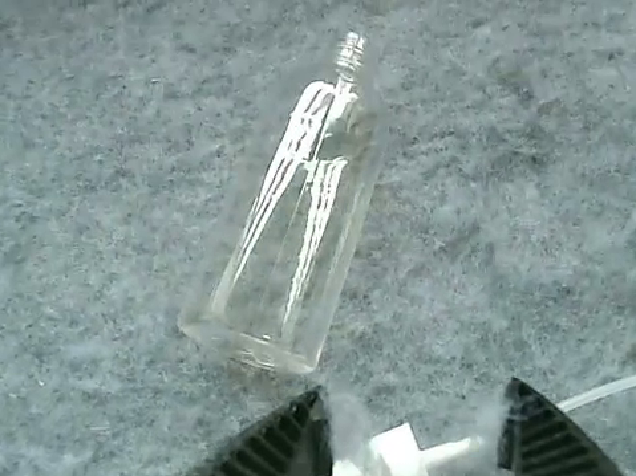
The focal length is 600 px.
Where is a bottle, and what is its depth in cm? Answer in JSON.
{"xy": [267, 313], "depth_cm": 19.7}
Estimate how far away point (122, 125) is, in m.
0.224
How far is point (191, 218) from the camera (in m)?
0.210
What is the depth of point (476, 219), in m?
0.203
